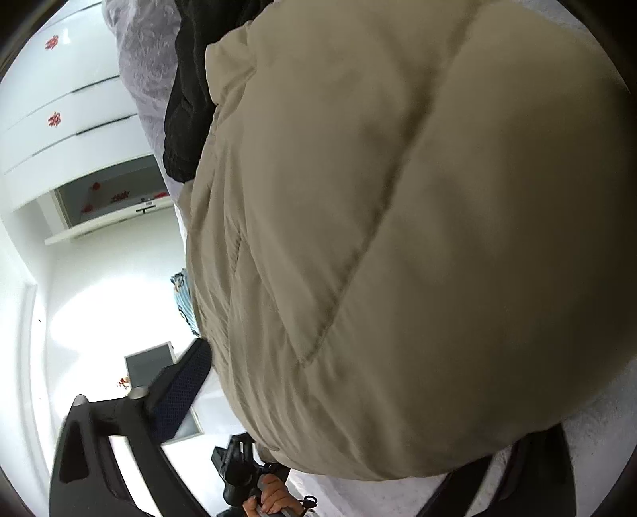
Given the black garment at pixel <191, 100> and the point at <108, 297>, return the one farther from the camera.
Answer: the point at <108, 297>
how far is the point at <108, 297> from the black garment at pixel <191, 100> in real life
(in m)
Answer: approximately 2.13 meters
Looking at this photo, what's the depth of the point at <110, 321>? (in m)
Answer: approximately 1.45 meters
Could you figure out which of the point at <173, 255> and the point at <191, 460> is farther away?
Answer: the point at <173, 255>
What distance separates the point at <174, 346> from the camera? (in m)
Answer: approximately 1.55 meters
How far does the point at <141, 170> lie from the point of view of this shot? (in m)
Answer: approximately 2.72 meters
